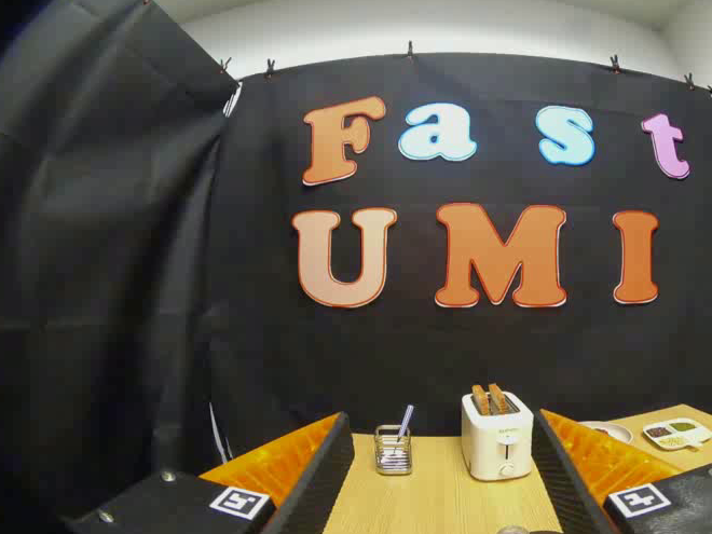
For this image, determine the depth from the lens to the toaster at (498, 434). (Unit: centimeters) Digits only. 48.9
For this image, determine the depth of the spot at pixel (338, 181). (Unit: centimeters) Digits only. 97.8
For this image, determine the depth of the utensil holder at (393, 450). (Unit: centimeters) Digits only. 60.5
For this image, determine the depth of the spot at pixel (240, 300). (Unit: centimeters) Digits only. 98.1
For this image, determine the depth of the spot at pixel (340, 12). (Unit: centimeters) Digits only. 125.0
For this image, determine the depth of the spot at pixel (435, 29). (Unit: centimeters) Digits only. 113.1
